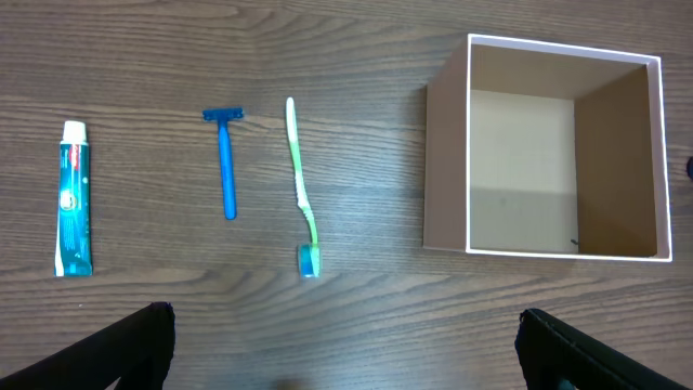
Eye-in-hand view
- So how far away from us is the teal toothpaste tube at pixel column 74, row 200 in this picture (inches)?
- about 12.9 in
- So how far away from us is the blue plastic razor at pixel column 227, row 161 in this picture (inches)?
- about 13.8 in
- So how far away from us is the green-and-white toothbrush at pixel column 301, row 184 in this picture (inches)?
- about 14.3 in
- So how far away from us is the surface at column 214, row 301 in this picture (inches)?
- about 13.6 in
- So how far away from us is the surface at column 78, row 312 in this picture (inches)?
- about 13.0 in
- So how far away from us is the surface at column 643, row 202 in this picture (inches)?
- about 12.6 in
